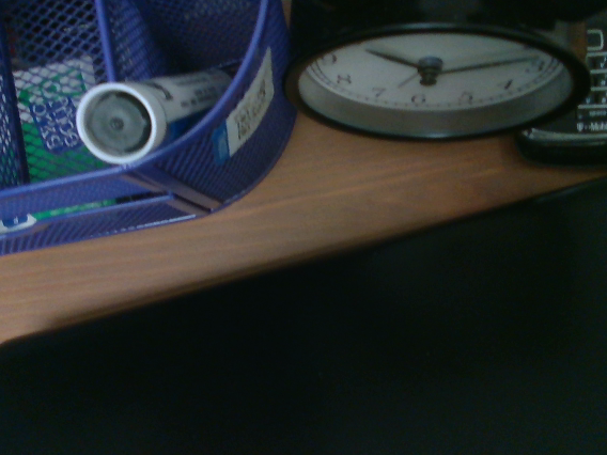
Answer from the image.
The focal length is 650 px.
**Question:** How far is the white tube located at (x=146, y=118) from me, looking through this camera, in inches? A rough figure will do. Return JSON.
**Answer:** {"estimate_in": 6}

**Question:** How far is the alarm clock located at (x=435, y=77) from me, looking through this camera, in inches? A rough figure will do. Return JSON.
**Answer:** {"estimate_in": 8}

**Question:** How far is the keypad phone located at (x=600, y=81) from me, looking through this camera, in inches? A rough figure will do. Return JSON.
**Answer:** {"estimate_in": 9}

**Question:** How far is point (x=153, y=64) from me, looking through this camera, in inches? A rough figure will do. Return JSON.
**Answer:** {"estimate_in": 8}

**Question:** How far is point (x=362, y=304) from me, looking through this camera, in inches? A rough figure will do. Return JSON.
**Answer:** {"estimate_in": 9}

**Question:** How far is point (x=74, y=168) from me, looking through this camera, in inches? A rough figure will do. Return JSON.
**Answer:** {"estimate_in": 9}

